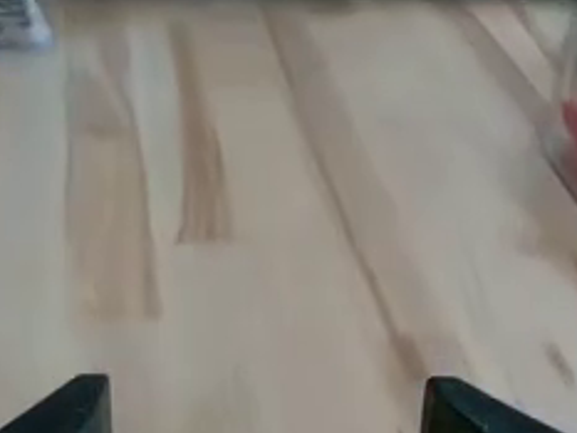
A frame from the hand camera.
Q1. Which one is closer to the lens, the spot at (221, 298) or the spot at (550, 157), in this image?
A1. spot at (221, 298)

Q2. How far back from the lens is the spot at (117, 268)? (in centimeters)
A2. 37.2

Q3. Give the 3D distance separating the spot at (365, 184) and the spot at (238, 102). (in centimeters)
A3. 10.3

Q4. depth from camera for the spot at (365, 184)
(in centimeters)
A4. 44.9

